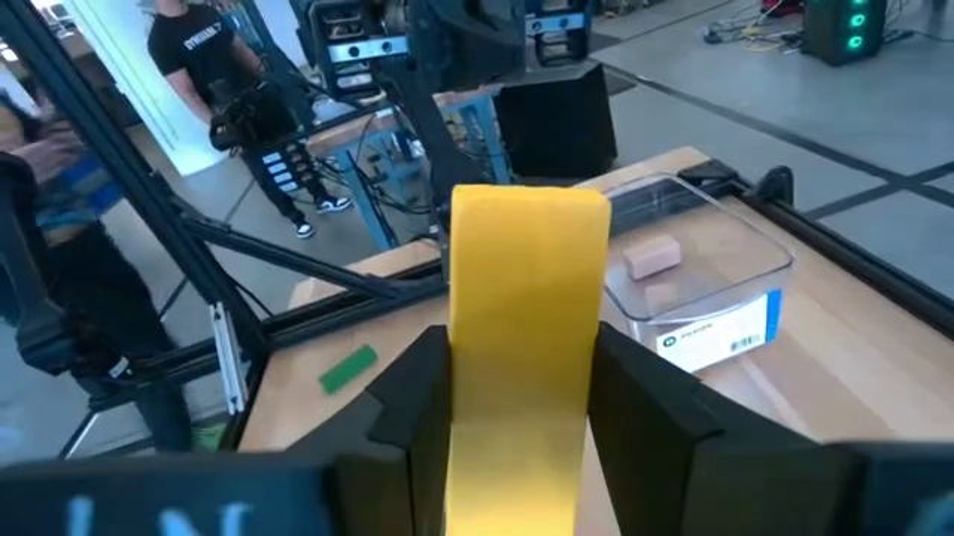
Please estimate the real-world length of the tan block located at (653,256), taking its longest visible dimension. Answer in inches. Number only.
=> 2.7
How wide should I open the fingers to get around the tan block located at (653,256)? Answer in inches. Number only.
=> 1.7
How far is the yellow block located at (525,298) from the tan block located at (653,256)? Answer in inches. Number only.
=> 20.4
